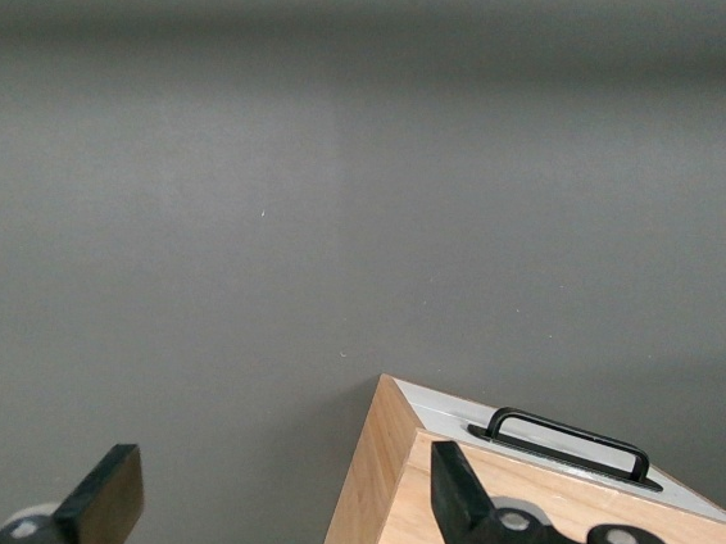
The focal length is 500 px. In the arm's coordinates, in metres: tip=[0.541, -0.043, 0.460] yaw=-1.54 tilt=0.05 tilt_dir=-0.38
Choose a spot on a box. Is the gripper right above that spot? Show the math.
Box: pixel (418, 526)
Spot straight below the gripper: (305, 320)
Gap right in the image ≈ 0.099 m
Gap up in the image ≈ -0.162 m
Image right, in the arm's axes = (cos(yaw), sin(yaw)) = (cos(-1.54), sin(-1.54)) = (0.031, -1.000)
Image up, in the arm's axes = (-sin(yaw), cos(yaw)) = (1.000, 0.031)
Move = gap right * image right + gap up * image up = 0.099 * (0.031, -1.000) + (-0.162) * (1.000, 0.031) = (-0.159, -0.104) m
Target = tip + move = (0.541, -0.043) + (-0.159, -0.104) = (0.382, -0.147) m
Length of the move = sqrt((-0.159)^2 + (-0.104)^2) = 0.190 m
Lined up (within 0.02 m)? 0.190 >= 0.02, so no
